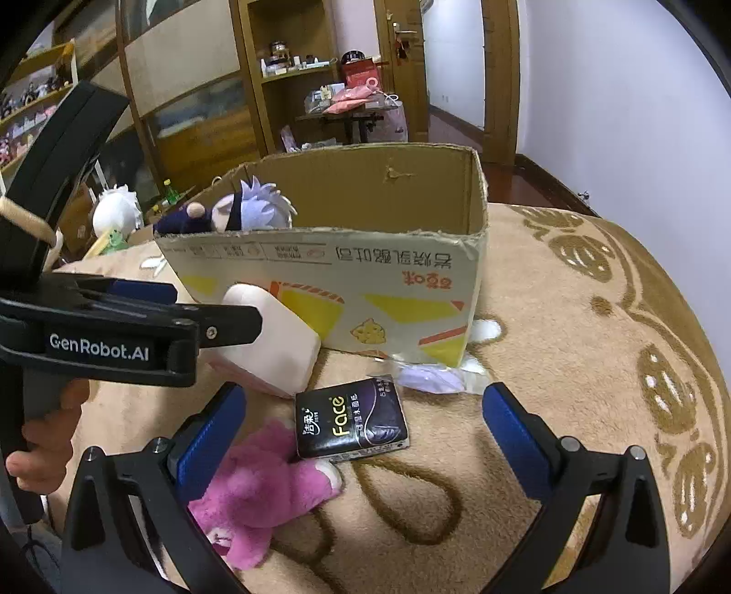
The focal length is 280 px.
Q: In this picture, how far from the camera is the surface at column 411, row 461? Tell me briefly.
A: The surface at column 411, row 461 sits about 0.147 metres away.
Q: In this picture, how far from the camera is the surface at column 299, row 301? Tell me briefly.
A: The surface at column 299, row 301 sits about 0.180 metres away.
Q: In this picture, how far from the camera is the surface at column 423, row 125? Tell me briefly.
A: The surface at column 423, row 125 sits about 1.553 metres away.
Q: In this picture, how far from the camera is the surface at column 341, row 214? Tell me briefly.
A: The surface at column 341, row 214 sits about 0.285 metres away.
